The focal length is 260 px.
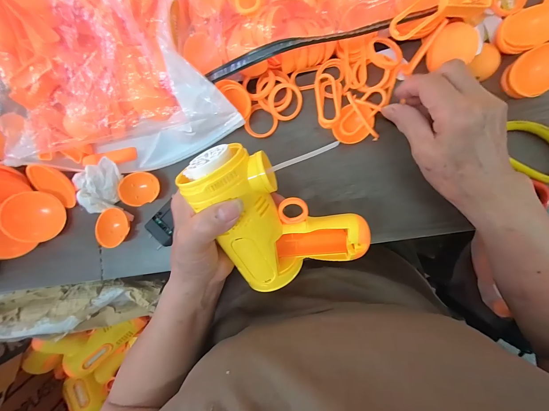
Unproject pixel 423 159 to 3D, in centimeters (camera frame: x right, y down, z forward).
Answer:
(12.2, -3.7, 21.1)

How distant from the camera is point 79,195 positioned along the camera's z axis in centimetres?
27.3

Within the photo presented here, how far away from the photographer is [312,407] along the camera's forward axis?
152 mm

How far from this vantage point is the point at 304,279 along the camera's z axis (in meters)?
0.273

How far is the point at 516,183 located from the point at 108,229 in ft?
1.247

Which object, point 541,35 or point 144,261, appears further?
point 144,261

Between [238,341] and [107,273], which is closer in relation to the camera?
[238,341]

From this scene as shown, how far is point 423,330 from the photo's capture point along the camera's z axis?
185mm

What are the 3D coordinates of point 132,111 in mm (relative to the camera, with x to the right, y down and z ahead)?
(-128, -85, 234)

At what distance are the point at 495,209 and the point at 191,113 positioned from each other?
26.5cm

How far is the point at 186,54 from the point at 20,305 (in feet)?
1.250

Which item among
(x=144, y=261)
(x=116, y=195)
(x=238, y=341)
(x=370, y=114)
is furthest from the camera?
(x=144, y=261)

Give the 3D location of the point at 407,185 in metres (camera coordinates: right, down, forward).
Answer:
(0.136, -0.020, 0.265)

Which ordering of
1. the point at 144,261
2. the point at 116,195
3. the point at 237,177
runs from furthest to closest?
1. the point at 144,261
2. the point at 116,195
3. the point at 237,177

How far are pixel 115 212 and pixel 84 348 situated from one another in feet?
1.150

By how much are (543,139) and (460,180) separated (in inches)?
5.09

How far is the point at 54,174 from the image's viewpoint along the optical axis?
268mm

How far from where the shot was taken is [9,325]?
0.320 meters

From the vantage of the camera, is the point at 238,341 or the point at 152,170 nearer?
the point at 238,341

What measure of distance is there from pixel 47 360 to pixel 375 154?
654 mm

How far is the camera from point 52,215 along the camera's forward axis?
0.954 feet

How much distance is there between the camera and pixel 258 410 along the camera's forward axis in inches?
6.31

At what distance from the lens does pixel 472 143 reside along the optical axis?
0.184 m
